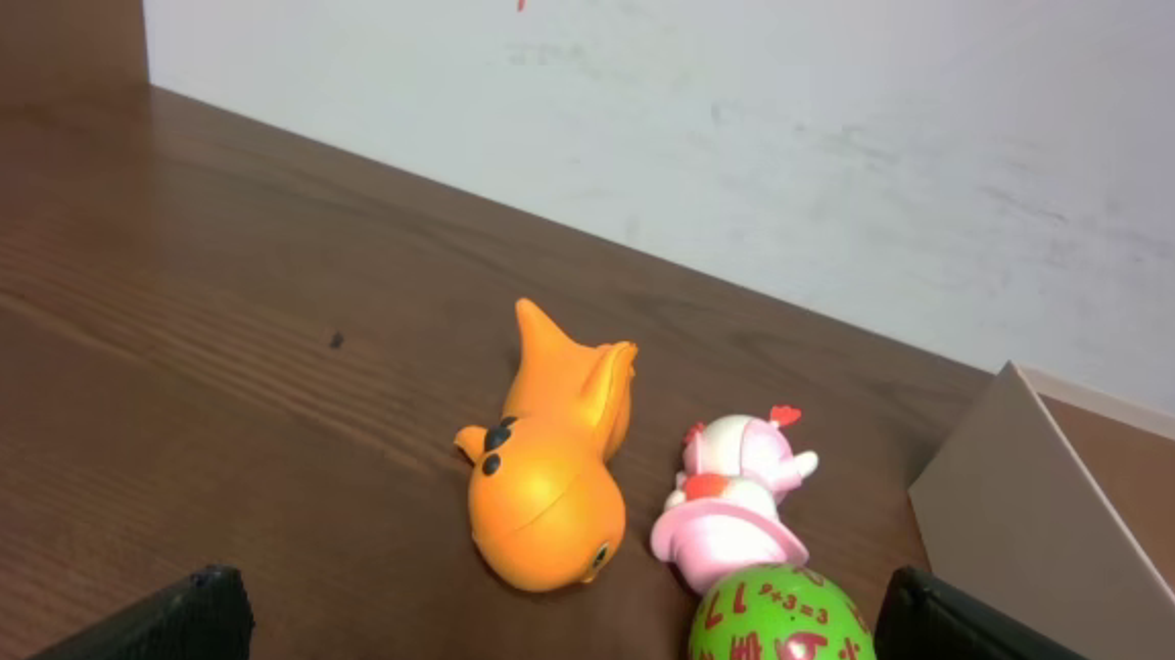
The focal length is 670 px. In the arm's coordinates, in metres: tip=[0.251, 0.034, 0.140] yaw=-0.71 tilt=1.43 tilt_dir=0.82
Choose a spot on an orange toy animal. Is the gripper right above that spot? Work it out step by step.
Orange toy animal: at (548, 481)
Where the gripper would land: below the picture
Gap right in the picture ≈ 0.024 m
Gap up in the picture ≈ 0.127 m
Picture right, in the arm's axes = (cos(yaw), sin(yaw)) = (cos(-0.71), sin(-0.71)) = (0.758, -0.652)
Picture up, in the arm's axes = (-sin(yaw), cos(yaw)) = (0.652, 0.758)
Move = gap right × picture right + gap up × picture up = 0.024 × (0.758, -0.652) + 0.127 × (0.652, 0.758) = (0.101, 0.081) m
Goal = tip + move = (0.251, 0.034) + (0.101, 0.081) = (0.352, 0.115) m
Length of the move = √(0.101² + 0.081²) = 0.129 m
Lined up (within 0.02 m)? 0.129 ≥ 0.02, so no
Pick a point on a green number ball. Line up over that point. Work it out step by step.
Green number ball: at (783, 658)
Where the gripper would land: below the picture
Gap right in the picture ≈ 0.107 m
Gap up in the picture ≈ 0.068 m
Picture right, in the arm's axes = (cos(yaw), sin(yaw)) = (cos(-0.71), sin(-0.71)) = (0.758, -0.652)
Picture up, in the arm's axes = (-sin(yaw), cos(yaw)) = (0.652, 0.758)
Move = gap right × picture right + gap up × picture up = 0.107 × (0.758, -0.652) + 0.068 × (0.652, 0.758) = (0.125, -0.018) m
Goal = tip + move = (0.251, 0.034) + (0.125, -0.018) = (0.376, 0.016) m
Length of the move = √(0.125² + (-0.018)²) = 0.126 m
Lined up before the move (within 0.02 m)? 0.126 ≥ 0.02, so no
